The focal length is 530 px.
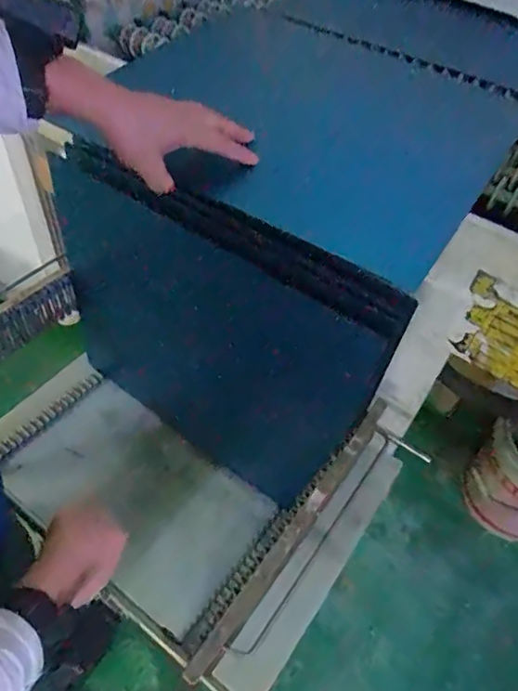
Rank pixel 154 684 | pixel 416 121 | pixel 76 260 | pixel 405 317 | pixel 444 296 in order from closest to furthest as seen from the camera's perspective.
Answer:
pixel 405 317 < pixel 444 296 < pixel 76 260 < pixel 416 121 < pixel 154 684

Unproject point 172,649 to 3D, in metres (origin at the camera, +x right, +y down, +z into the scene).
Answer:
(-0.088, 0.307, 0.539)

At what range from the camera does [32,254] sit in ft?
4.959

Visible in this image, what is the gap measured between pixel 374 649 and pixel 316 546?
57.4 cm

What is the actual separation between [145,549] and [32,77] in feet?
2.242

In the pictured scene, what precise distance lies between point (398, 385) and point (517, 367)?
7.69 inches

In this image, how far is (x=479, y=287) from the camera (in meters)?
0.610

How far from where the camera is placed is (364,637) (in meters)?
1.217

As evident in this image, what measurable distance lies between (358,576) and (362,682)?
0.711 feet

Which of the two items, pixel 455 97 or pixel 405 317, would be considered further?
pixel 455 97

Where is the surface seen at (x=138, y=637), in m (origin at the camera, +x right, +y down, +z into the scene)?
(-0.265, 0.643, 1.174)

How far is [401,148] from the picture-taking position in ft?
3.304

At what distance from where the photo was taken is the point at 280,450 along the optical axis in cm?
73.9

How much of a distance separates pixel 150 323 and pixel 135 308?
3.2 cm

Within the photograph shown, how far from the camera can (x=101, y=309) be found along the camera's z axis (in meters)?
0.826

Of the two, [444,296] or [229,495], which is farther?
[229,495]

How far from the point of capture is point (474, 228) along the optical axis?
22.90 inches

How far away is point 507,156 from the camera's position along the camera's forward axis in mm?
717

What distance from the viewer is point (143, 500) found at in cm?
88.4

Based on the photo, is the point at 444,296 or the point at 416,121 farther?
the point at 416,121

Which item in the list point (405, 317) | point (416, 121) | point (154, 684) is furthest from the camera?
point (154, 684)

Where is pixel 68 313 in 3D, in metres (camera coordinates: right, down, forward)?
(-0.311, -0.052, 0.868)

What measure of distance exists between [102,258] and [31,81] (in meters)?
0.315
